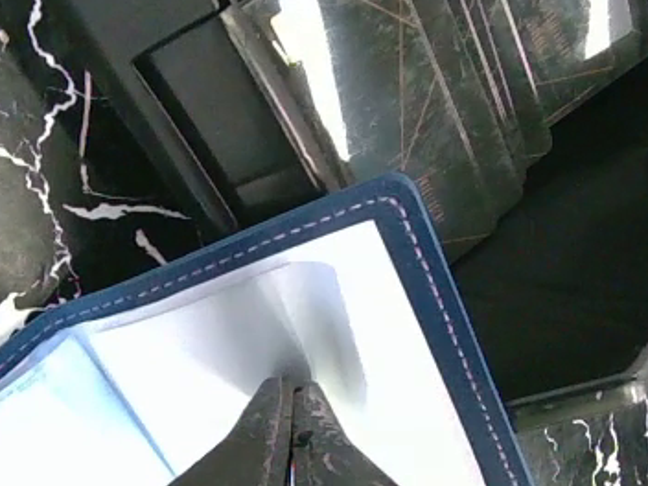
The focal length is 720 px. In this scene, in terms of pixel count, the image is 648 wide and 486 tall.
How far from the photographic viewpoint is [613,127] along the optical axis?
215 millimetres

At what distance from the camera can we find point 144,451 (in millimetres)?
156

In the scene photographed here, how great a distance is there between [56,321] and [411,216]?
0.073m

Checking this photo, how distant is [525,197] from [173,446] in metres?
0.120

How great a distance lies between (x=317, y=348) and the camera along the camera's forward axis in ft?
0.463

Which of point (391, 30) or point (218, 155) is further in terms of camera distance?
point (391, 30)

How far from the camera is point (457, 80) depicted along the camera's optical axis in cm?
18.8

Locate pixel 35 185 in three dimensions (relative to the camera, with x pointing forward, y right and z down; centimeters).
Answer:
(14.4, -5.8, -1.2)

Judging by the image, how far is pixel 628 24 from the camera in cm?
22.3

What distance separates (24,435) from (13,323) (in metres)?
0.023

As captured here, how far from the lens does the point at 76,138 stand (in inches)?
5.86

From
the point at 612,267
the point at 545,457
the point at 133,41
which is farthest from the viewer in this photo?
the point at 545,457

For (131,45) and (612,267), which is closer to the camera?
(131,45)

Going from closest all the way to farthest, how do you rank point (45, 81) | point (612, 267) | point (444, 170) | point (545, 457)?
point (45, 81)
point (612, 267)
point (444, 170)
point (545, 457)

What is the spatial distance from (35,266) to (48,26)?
1.88 inches

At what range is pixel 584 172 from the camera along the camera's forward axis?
20.5cm

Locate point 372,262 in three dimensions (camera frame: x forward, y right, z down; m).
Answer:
(0.134, 0.009, 0.004)

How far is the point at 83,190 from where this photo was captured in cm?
15.1

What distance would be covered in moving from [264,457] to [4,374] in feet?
0.221

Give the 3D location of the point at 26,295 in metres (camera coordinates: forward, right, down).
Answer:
(0.145, -0.061, 0.011)

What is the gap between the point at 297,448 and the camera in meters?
0.102

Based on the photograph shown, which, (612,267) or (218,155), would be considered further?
(612,267)
